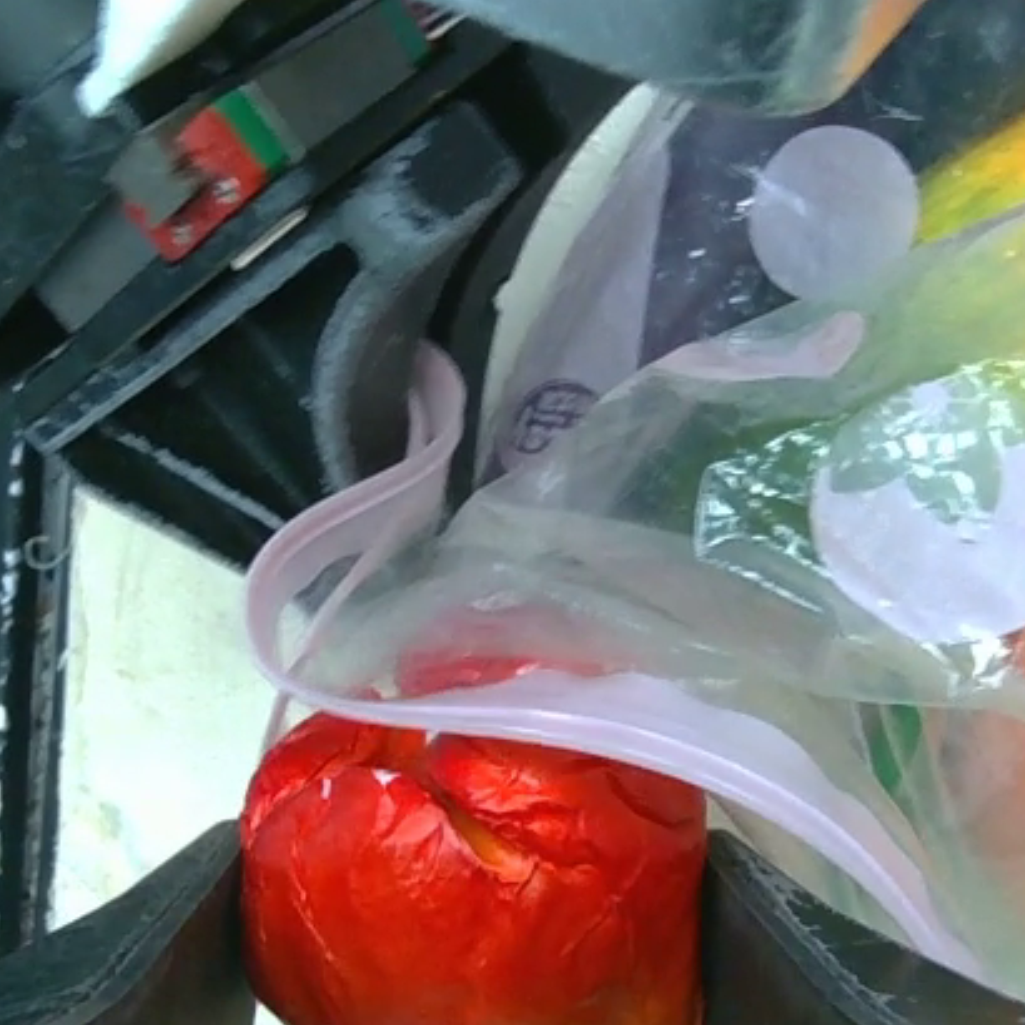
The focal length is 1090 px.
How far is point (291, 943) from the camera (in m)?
0.114
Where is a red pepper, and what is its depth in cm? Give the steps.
Pixel: (469, 865)
Edge pixels: (244, 906), (698, 970)
Size in pixels = √((698 − 244)² + (970 − 906)²) = 458 px
True size ≈ 5.0 cm
Depth = focal length × true size / size in pixels = 1090 × 5.0 / 458 = 11.9 cm
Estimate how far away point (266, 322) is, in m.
0.131
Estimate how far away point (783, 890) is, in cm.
10.7
